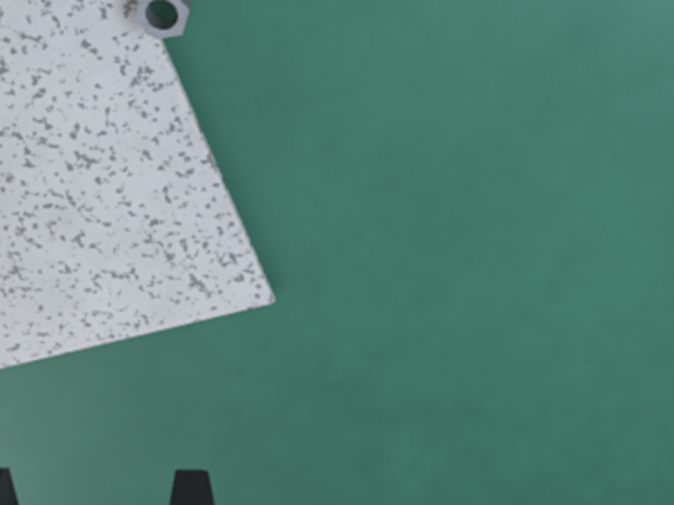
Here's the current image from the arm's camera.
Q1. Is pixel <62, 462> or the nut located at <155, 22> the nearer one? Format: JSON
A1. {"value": "nut located at <155, 22>"}

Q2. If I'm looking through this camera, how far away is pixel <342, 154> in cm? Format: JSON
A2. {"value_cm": 28.5}

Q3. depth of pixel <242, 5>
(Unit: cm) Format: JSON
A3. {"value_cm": 25.6}

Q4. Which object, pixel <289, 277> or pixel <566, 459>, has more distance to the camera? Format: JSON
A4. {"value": "pixel <566, 459>"}

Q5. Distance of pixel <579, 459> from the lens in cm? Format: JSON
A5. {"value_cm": 37.1}

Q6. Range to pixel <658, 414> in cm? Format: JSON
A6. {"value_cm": 35.6}

